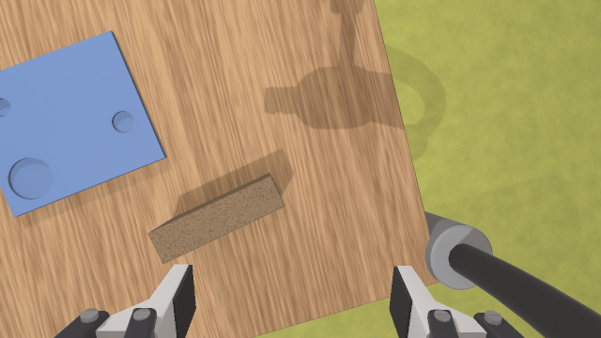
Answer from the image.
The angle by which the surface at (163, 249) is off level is 0°.
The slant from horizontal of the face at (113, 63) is 0°.
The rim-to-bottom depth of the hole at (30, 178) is 0.5 centimeters.
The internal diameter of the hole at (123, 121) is 2.8 centimeters.
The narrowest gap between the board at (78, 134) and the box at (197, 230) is 7.4 centimeters.
